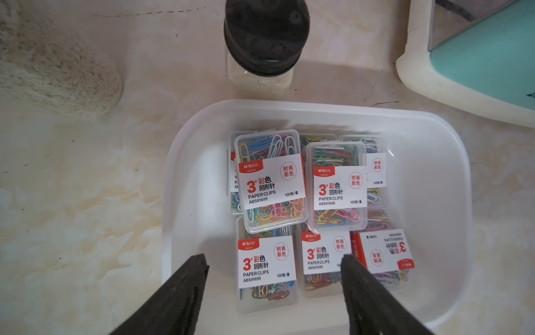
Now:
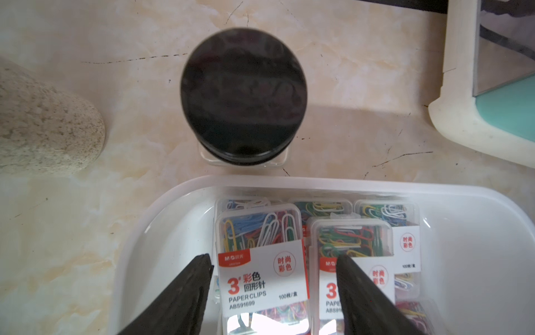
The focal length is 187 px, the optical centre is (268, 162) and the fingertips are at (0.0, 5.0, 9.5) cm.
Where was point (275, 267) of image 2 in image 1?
[281, 173]
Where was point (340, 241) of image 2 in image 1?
[328, 158]
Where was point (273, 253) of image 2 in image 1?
[280, 162]
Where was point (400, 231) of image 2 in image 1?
[372, 156]
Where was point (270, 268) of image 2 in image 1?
[278, 174]
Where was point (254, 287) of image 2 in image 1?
[266, 187]
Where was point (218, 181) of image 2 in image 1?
[236, 105]
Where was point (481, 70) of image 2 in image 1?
[434, 28]
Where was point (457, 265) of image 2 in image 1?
[413, 186]
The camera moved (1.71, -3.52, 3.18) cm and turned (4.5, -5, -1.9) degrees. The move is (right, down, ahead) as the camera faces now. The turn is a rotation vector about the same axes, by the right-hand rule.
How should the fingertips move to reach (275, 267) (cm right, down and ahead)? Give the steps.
In image 1: (281, 173)
Lens distortion: small
With the camera's turn undone = (281, 173) rotated by (-4.5, 5, 1.9) degrees = (297, 189)
Shift in y = 189 − 267 = -78 px
Pixels from centre = 189 − 162 = 27 px
Depth = (focal length × move down − pixels from centre × move ahead) ÷ shift = (187 × (-3.52) − 27 × 3.18) ÷ (-78) = (-658.24 − 85.86) ÷ (-78) = -744.1 ÷ (-78) = 9.5 cm
Right of the camera ≈ 0.3 cm
Down from the camera ≈ 5.0 cm
From the fingertips = (right, down, depth) − fingertips = (0.3, 5.0, 9.5) − (0.0, 5.0, 9.5) = (0.3, 0.0, 0.0) cm
Between the fingers? yes
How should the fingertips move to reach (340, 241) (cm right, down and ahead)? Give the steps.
In image 1: (328, 158)
Lens distortion: small
With the camera's turn undone = (328, 158) rotated by (-4.5, 5, 1.9) degrees = (347, 175)
Shift in y = 175 − 241 = -66 px
Pixels from centre = 175 − 162 = 13 px
Depth = (focal length × move down − pixels from centre × move ahead) ÷ shift = (187 × (-3.52) − 13 × 3.18) ÷ (-66) = (-658.24 − 41.34) ÷ (-66) = -699.58 ÷ (-66) = 10.6 cm
Right of the camera ≈ 4.1 cm
Down from the camera ≈ 4.2 cm
From the fingertips = (right, down, depth) − fingertips = (4.1, 4.2, 10.6) − (0.0, 5.0, 9.5) = (4.1, -0.8, 1.1) cm
Between the fingers? maybe
